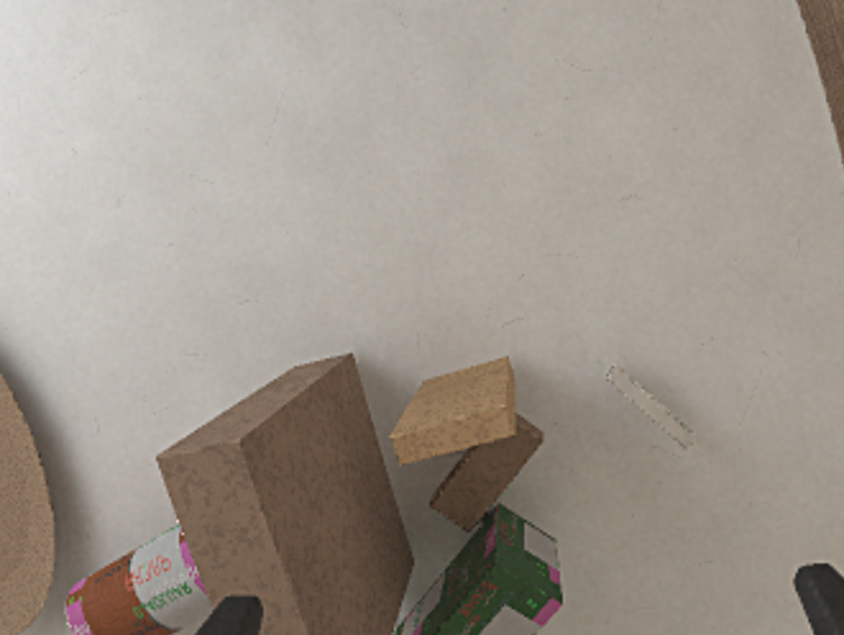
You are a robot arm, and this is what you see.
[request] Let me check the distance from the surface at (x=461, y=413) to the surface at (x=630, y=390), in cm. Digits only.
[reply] 10.3
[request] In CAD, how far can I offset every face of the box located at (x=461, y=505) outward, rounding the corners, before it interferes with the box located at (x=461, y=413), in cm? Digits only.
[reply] 1.0
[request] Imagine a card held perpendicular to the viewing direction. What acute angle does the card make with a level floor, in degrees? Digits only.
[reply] 11
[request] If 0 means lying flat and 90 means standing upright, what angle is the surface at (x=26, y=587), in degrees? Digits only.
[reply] 23
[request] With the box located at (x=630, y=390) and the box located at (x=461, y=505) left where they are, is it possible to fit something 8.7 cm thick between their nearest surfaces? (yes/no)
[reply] no
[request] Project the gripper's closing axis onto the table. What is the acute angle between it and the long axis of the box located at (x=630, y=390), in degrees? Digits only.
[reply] 42
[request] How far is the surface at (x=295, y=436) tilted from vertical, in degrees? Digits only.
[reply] 0
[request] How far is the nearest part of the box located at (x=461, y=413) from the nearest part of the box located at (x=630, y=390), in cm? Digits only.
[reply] 4.3
